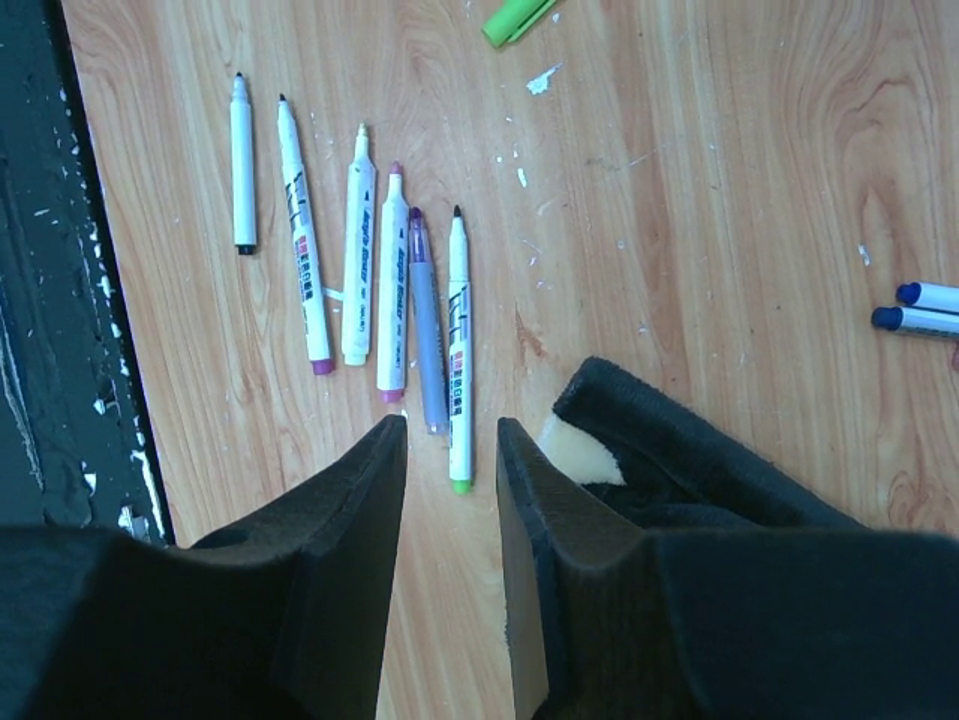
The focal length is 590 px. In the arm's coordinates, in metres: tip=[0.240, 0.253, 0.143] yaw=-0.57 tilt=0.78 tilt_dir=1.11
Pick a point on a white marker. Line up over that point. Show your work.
White marker: pixel (361, 180)
Where the gripper would land: (491, 372)
Error right in the picture ≈ -0.059 m
Error up in the picture ≈ 0.088 m
Picture right, in the arm's axes = (cos(yaw), sin(yaw)) = (cos(-0.57), sin(-0.57)) = (0.842, -0.540)
Picture up, in the arm's axes = (-sin(yaw), cos(yaw)) = (0.540, 0.842)
Move = error right × picture right + error up × picture up = -0.059 × (0.842, -0.540) + 0.088 × (0.540, 0.842) = (-0.002, 0.106) m
New position = tip + move = (0.240, 0.253) + (-0.002, 0.106) = (0.238, 0.359) m
Length of the move = √((-0.002)² + 0.106²) = 0.106 m
Lined up already (within 0.02 m)? 0.106 ≥ 0.02, so no
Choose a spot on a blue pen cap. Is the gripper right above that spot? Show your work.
Blue pen cap: pixel (887, 318)
Where the gripper would land: (491, 372)
Error right in the picture ≈ 0.169 m
Error up in the picture ≈ 0.027 m
Picture right, in the arm's axes = (cos(yaw), sin(yaw)) = (cos(-0.57), sin(-0.57)) = (0.842, -0.540)
Picture up, in the arm's axes = (-sin(yaw), cos(yaw)) = (0.540, 0.842)
Move = error right × picture right + error up × picture up = 0.169 × (0.842, -0.540) + 0.027 × (0.540, 0.842) = (0.157, -0.069) m
New position = tip + move = (0.240, 0.253) + (0.157, -0.069) = (0.397, 0.184) m
Length of the move = √(0.157² + (-0.069)²) = 0.171 m
Lined up (within 0.02 m)? 0.171 ≥ 0.02, so no
